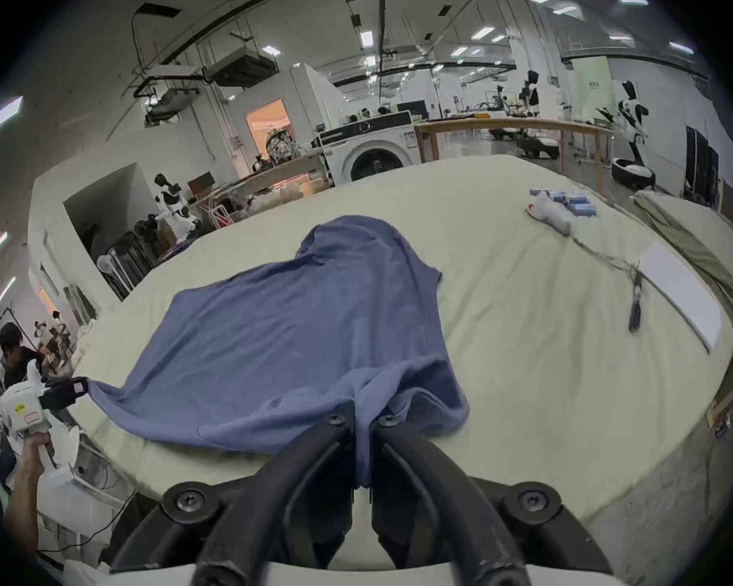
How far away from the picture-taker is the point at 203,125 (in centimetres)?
407.3

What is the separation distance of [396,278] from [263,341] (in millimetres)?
223

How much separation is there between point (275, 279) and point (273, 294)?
0.05m

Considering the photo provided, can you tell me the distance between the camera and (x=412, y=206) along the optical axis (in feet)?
1.84

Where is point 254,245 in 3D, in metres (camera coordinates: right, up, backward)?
(-0.342, 0.147, -0.670)

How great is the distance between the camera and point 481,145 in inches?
178.23

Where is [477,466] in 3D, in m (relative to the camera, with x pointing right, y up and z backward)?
(0.090, -0.137, -0.142)

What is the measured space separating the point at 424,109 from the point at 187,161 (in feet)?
23.14

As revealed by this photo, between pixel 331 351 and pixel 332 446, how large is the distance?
0.21m

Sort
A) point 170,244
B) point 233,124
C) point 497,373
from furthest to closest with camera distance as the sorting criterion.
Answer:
1. point 233,124
2. point 170,244
3. point 497,373

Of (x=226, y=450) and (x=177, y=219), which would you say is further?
(x=177, y=219)

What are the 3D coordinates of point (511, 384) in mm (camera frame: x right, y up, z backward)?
(137, -84, -184)

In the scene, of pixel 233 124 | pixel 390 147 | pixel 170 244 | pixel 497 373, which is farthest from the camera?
pixel 233 124

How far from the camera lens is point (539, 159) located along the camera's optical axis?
112.48 inches

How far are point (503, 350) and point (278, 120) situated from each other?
23.412 feet

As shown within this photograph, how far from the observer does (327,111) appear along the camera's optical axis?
17.394 ft

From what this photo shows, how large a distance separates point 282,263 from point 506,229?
1.463 ft

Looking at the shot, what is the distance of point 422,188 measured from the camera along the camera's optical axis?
26.07 inches

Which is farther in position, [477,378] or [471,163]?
[471,163]

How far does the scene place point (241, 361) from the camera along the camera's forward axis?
314 millimetres

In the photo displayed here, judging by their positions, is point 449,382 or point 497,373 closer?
point 449,382

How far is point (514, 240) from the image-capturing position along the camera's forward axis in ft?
1.15

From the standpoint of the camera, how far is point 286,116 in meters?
4.91
